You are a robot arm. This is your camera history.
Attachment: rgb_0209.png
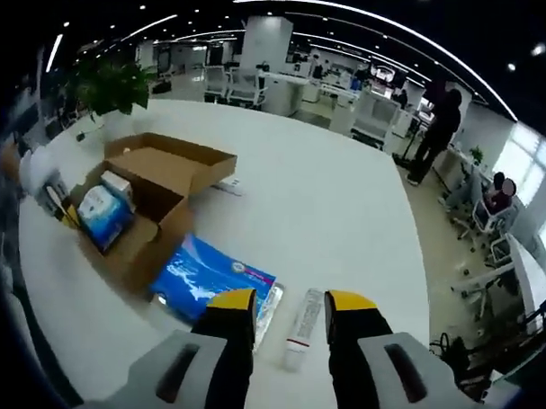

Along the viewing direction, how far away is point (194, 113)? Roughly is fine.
79 cm from the camera.

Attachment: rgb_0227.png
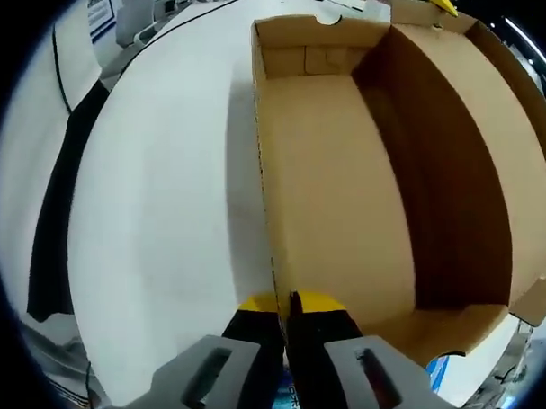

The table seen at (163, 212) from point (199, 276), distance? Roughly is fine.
approx 7 cm

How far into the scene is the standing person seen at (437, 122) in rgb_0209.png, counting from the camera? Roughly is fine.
About 165 cm from the camera.

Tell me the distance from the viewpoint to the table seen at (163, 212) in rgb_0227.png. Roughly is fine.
It's 15 cm away.

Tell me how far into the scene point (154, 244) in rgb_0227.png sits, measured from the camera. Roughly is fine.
Estimated at 14 cm.

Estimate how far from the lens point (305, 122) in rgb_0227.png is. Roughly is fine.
17 cm, roughly.

